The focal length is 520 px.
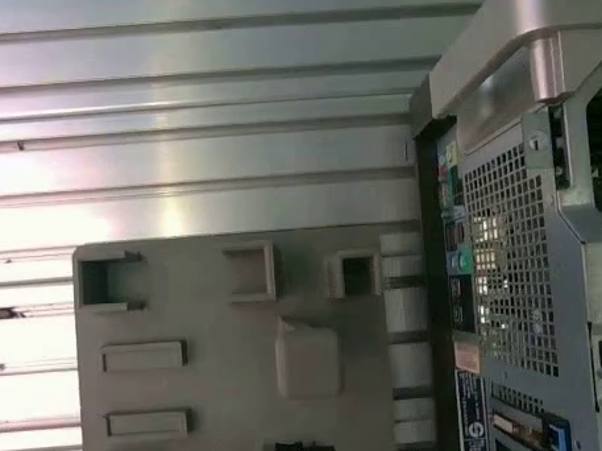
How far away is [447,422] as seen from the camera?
1.163 feet

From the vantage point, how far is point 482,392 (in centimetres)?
33.3

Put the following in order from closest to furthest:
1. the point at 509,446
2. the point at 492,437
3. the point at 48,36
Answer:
the point at 509,446 → the point at 492,437 → the point at 48,36

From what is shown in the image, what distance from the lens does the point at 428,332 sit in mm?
374

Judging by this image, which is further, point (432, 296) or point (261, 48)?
point (261, 48)

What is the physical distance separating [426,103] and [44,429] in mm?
341

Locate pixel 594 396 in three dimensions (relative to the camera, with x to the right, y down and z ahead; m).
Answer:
(0.117, 0.068, 0.208)

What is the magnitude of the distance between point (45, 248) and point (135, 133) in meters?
0.10

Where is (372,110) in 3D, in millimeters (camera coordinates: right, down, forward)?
(51, -83, 390)

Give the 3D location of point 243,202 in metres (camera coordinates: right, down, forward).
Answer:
(-0.042, -0.016, 0.375)

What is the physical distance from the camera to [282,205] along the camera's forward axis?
377 mm

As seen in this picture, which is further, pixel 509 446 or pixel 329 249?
pixel 329 249

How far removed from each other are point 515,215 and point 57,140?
30.7 centimetres

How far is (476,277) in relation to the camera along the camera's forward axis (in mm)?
320

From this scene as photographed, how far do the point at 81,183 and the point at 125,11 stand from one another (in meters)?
0.13

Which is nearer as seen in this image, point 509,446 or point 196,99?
point 509,446

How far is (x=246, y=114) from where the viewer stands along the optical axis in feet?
1.26

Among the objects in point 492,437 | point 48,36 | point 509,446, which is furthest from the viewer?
point 48,36

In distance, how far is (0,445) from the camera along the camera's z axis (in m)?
0.34

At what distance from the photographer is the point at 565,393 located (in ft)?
0.75

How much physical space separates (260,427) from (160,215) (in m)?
0.17

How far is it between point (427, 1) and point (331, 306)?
234mm

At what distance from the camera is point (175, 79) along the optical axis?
0.38m
